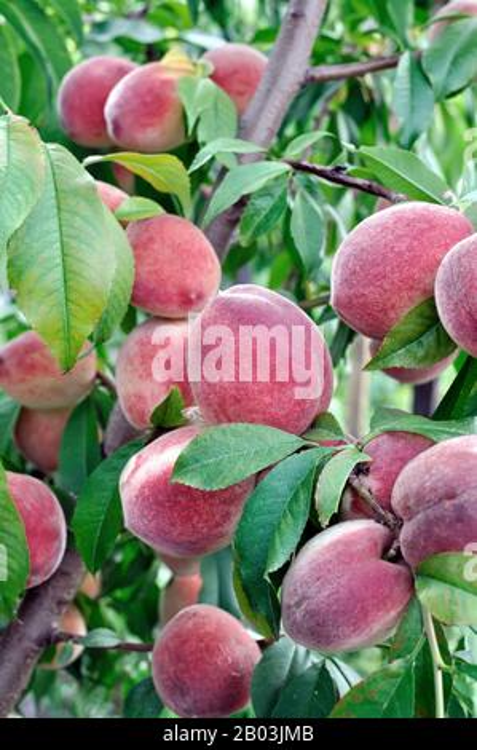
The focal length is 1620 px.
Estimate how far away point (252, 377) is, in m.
0.772
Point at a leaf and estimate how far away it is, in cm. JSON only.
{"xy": [63, 259], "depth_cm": 76.2}
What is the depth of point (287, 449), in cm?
74.6
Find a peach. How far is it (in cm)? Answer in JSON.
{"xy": [259, 361], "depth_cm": 77.2}
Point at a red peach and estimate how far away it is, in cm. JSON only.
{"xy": [177, 501], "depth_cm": 77.9}
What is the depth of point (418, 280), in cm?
77.9
